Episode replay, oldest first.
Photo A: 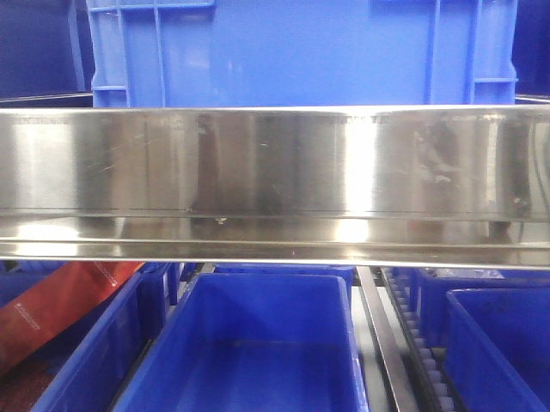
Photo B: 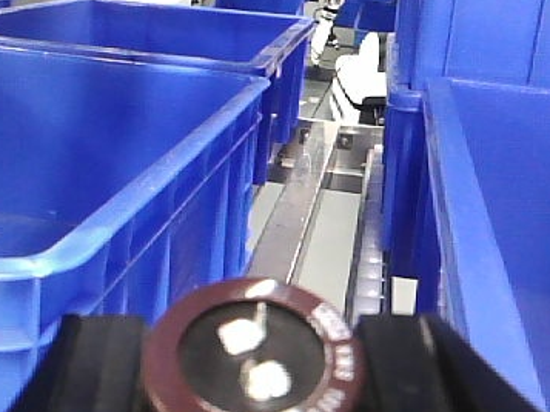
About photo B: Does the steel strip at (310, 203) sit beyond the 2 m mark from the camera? no
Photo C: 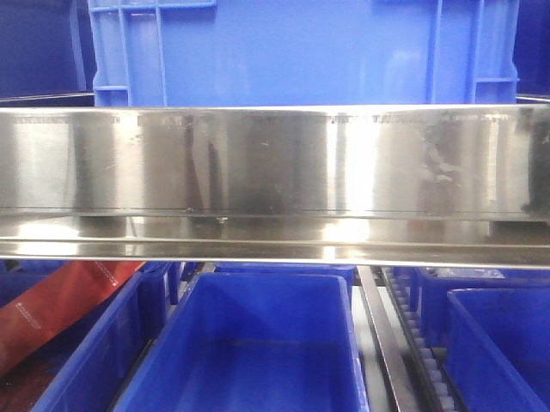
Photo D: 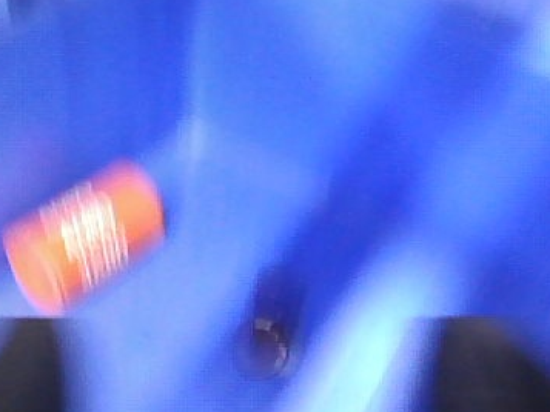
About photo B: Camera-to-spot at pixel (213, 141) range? 0.434 m
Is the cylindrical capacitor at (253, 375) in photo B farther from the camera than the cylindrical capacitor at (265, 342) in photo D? no
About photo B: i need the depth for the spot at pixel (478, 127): 0.624 m
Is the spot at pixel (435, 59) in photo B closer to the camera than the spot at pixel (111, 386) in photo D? no
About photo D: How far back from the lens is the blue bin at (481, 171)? 0.469 m
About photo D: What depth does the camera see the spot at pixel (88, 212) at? 0.409 m
